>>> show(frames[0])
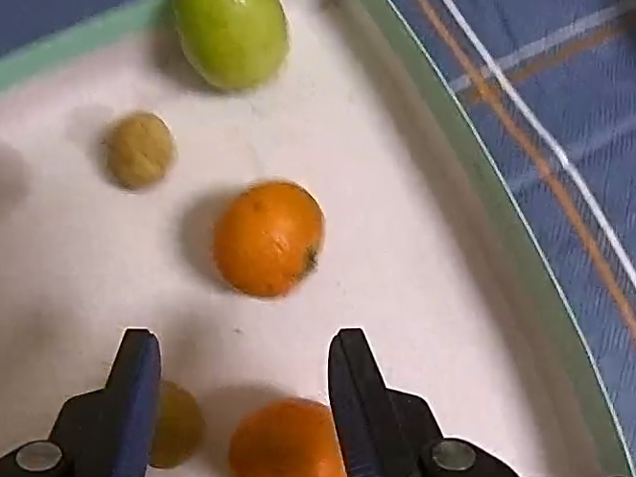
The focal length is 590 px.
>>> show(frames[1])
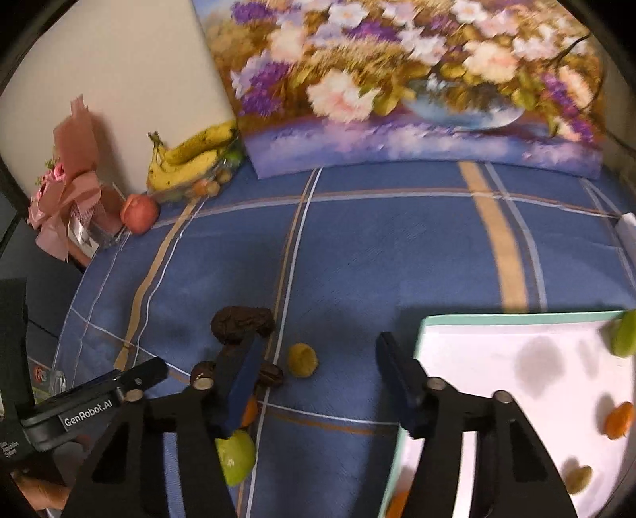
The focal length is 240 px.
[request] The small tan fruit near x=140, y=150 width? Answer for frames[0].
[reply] Something like 0.026 meters.
